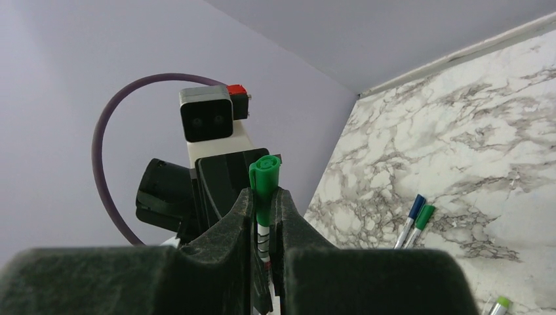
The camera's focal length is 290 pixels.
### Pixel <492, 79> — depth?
Pixel <492, 79> sits about 17.6 inches away.

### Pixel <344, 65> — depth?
Pixel <344, 65> sits about 31.7 inches away.

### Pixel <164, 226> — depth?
Pixel <164, 226> sits about 12.4 inches away.

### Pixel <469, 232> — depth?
Pixel <469, 232> sits about 14.3 inches away.

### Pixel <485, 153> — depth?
Pixel <485, 153> sits about 15.6 inches away.

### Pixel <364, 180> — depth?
Pixel <364, 180> sits about 24.8 inches away.

